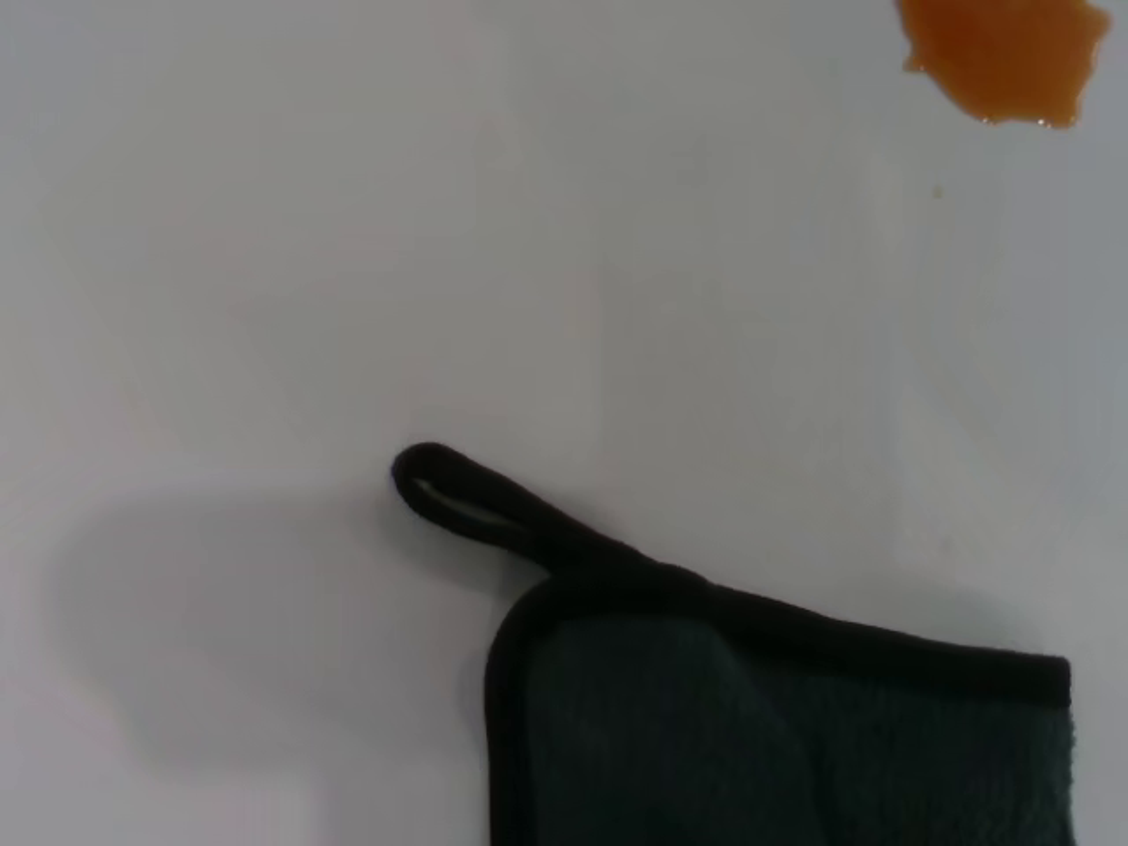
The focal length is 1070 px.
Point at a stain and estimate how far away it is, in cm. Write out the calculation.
Pixel: (1012, 60)
Edge pixels: (906, 64), (1093, 64)
Size in the image = 1093 - 906 = 187 px
True size: about 4.3 cm
Depth = focal length * true size / size in the image = 1070 * 4.3 / 187 = 24.6 cm
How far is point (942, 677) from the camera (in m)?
0.200
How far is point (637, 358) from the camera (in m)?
0.219
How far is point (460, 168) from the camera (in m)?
0.228
